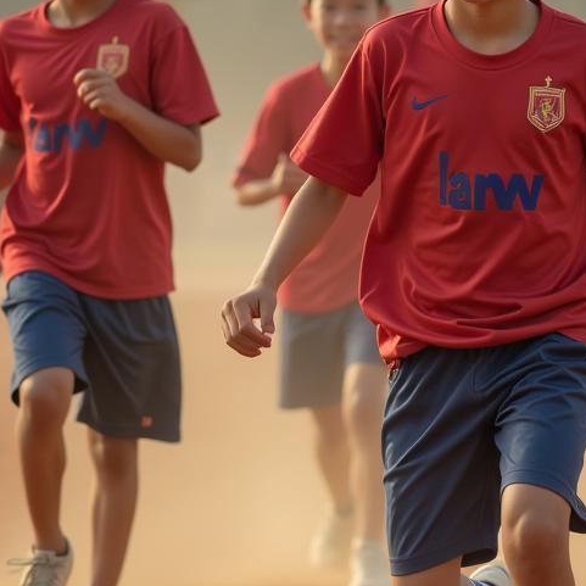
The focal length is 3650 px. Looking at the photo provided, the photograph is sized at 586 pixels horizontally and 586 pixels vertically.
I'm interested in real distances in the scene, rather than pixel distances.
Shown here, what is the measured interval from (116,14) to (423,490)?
128 inches

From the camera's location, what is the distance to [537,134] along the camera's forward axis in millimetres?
7484

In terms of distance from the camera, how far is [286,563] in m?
13.8

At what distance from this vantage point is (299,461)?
18.4 metres

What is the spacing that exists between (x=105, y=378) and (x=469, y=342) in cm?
309

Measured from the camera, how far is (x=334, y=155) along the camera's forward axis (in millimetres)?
7807

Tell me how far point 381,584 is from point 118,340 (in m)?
2.27

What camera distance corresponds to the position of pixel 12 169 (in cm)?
1055

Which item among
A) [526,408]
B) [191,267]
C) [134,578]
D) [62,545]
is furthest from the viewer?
[191,267]

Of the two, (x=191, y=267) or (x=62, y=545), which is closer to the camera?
(x=62, y=545)

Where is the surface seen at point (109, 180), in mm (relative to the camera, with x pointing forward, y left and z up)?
(10225, 516, 314)

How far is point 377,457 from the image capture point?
12.6 metres

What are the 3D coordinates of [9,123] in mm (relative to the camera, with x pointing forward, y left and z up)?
(10558, 822, 491)

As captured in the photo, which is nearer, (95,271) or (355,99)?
(355,99)

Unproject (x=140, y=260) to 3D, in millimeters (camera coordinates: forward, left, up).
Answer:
(10276, 429, 93)

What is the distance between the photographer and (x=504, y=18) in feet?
25.3

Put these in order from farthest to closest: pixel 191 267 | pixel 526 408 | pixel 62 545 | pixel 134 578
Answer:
1. pixel 191 267
2. pixel 134 578
3. pixel 62 545
4. pixel 526 408

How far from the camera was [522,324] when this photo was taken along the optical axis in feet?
24.4

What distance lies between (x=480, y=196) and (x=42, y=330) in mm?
2663

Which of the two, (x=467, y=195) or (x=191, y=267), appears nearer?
(x=467, y=195)

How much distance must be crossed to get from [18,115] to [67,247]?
533mm

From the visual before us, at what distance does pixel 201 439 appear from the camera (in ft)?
65.8

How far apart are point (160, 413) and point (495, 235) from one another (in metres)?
3.12
